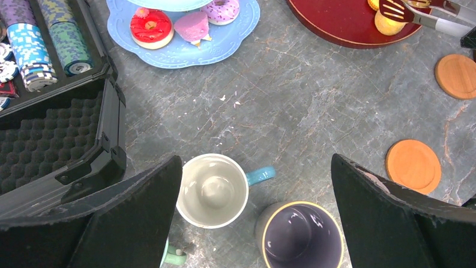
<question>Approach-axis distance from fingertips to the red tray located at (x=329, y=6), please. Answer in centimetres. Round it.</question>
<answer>Roughly 41 cm.</answer>
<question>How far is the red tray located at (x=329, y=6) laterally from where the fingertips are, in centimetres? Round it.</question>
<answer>Should be 14 cm right.</answer>
